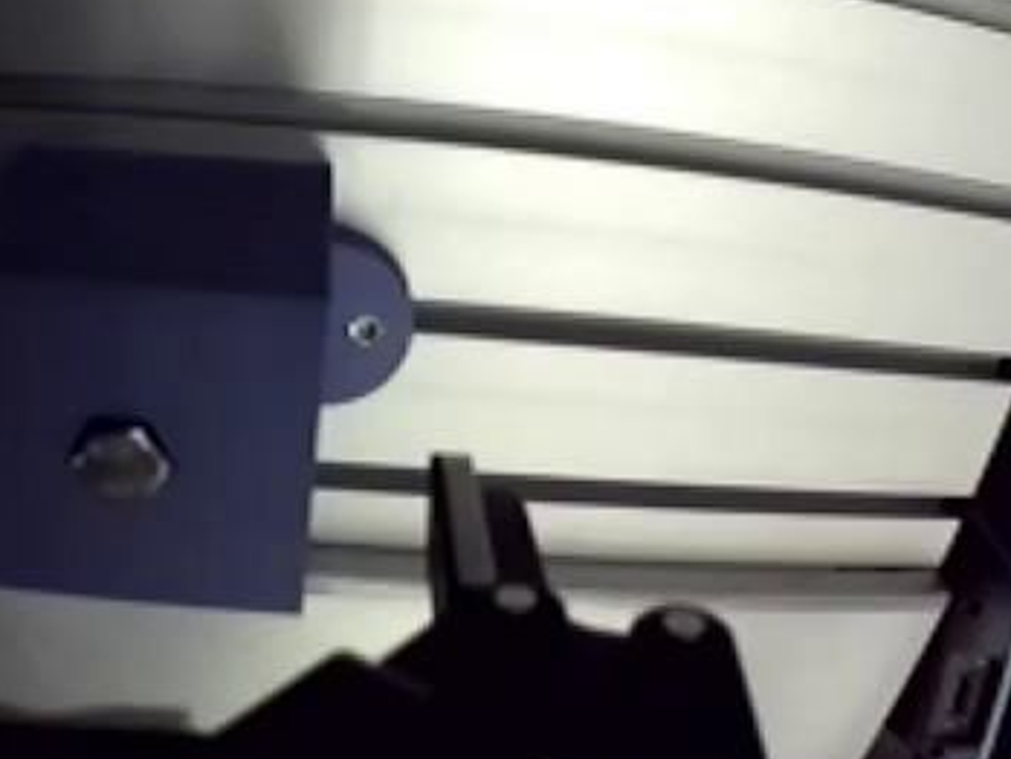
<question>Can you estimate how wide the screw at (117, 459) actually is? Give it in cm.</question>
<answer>Side to side, the width of the screw at (117, 459) is about 1.9cm.</answer>
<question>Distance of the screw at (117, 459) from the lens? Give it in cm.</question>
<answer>Looking through the camera, the screw at (117, 459) is about 20.7cm away.</answer>
